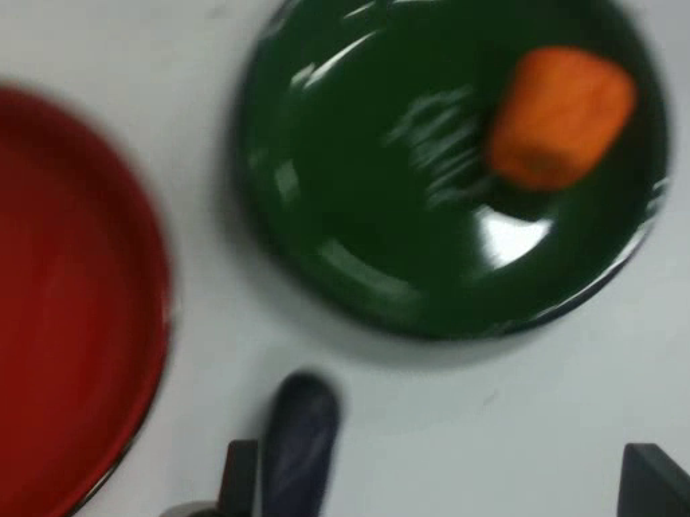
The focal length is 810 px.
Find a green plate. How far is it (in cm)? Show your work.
Location: (381, 212)
Edges: (235, 169), (669, 169)
Apparent size = 669 - 235 = 434 px
Physical size ≈ 22.3 cm
Depth = focal length * physical size / apparent size = 810 * 22.3 / 434 = 41.6 cm
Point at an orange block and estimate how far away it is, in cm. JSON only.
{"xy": [560, 116], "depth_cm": 39.4}
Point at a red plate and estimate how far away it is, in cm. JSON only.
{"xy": [6, 333], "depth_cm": 42.1}
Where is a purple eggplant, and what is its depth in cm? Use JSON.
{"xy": [300, 449], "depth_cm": 36.7}
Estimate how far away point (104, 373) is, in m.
0.415
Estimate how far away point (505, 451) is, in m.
0.411
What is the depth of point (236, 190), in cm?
44.4
